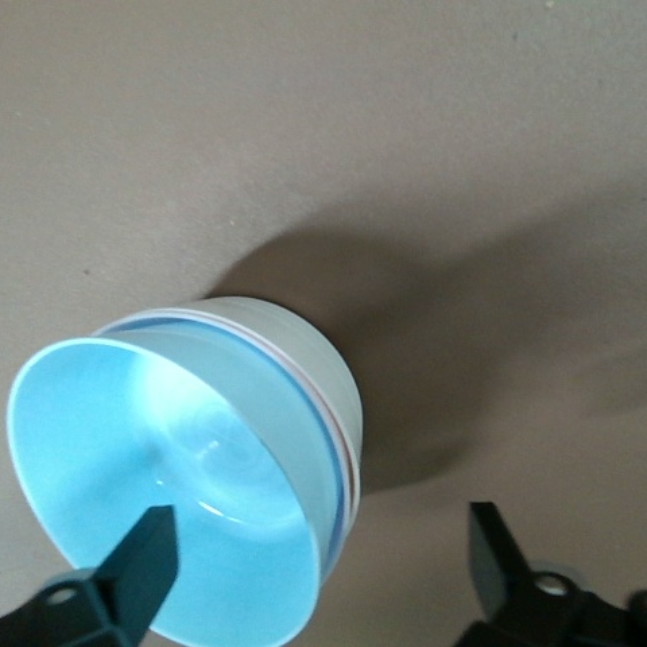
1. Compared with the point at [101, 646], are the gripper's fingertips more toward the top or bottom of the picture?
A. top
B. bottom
A
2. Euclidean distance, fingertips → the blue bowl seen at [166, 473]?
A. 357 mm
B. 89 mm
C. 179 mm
B
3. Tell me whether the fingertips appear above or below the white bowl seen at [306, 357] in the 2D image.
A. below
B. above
A
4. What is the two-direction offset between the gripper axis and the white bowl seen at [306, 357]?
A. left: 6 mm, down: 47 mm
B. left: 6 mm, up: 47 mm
B
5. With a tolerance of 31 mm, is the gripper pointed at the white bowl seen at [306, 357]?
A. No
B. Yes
A
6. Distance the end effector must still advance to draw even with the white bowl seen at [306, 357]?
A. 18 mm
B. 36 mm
A
